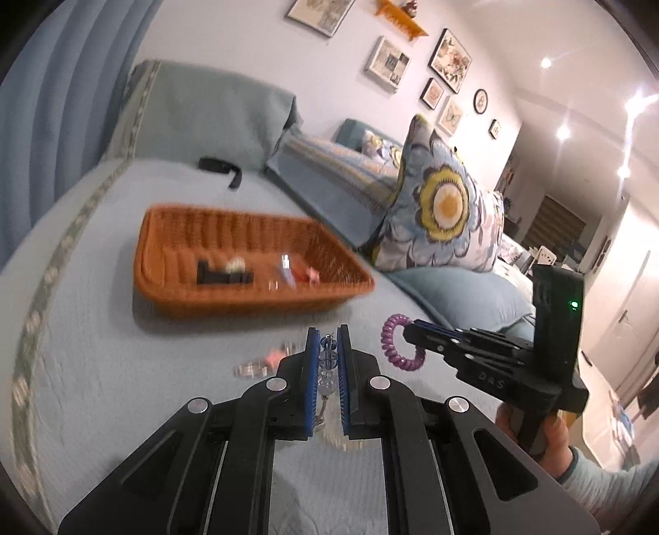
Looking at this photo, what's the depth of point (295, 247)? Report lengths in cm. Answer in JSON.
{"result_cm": 43.7}
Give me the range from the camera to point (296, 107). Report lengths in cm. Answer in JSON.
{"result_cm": 109.0}
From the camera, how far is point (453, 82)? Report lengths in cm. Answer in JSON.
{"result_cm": 147.1}
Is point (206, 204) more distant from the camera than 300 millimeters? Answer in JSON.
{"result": true}
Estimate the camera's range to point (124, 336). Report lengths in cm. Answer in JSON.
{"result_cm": 18.2}
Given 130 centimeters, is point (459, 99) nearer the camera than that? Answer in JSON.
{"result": false}
